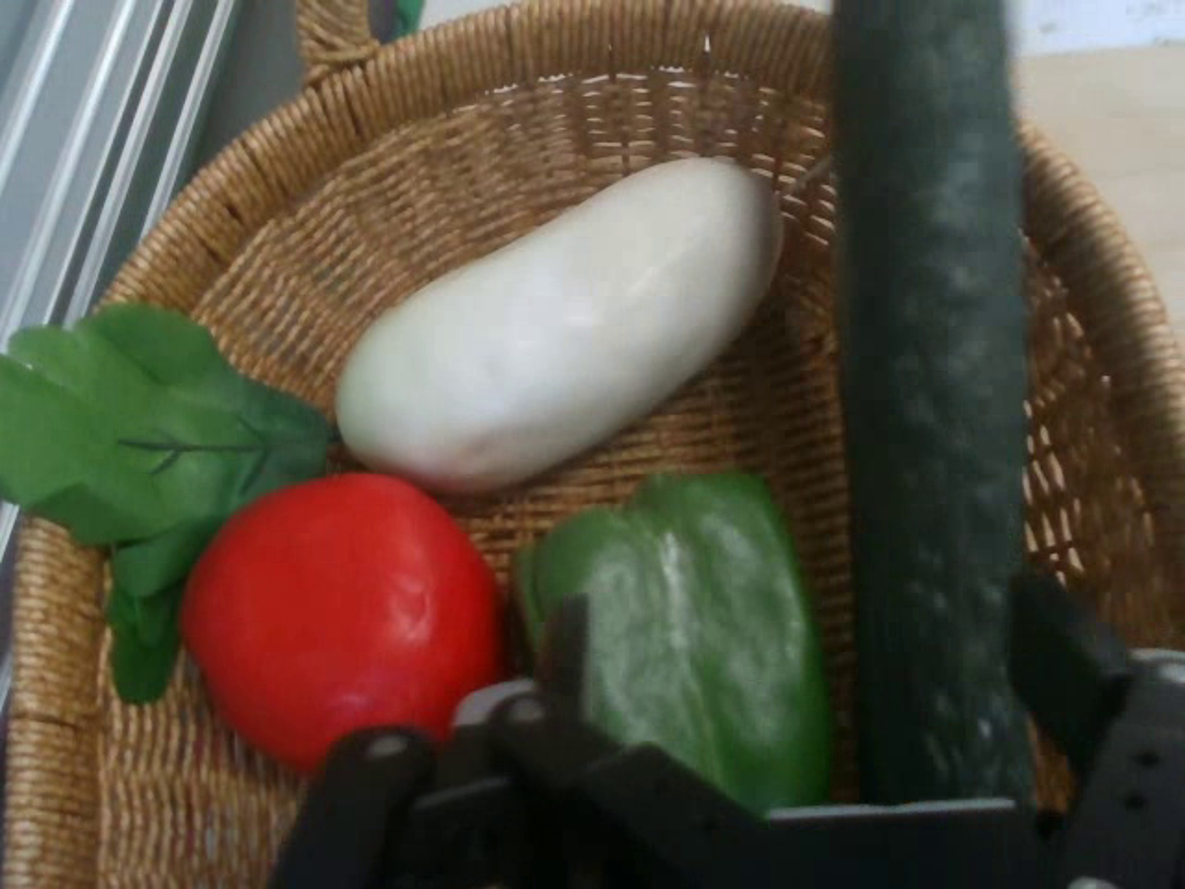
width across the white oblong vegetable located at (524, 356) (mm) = 54
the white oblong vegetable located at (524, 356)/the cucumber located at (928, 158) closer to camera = cucumber
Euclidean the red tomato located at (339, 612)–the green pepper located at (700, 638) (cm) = 7.8
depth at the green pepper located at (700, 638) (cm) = 23.0
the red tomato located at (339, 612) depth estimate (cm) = 24.4
